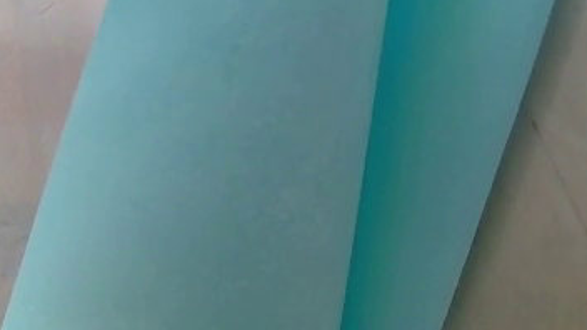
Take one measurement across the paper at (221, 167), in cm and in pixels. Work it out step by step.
Real span ≈ 5.8 cm
Opposite edges: (70, 115), (466, 252)
Apparent span = sqrt((466 - 70)^2 + (252 - 115)^2) = 419 px
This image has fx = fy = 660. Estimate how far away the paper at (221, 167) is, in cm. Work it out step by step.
Depth = focal length * real span / apparent span = 660 * 5.8 / 419 = 9.1 cm
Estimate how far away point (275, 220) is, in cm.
8.5
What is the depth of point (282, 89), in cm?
8.1
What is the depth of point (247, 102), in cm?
8.1
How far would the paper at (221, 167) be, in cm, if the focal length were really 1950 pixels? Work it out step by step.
Depth = focal length * real span / apparent span = 1950 * 5.8 / 419 = 27.0 cm
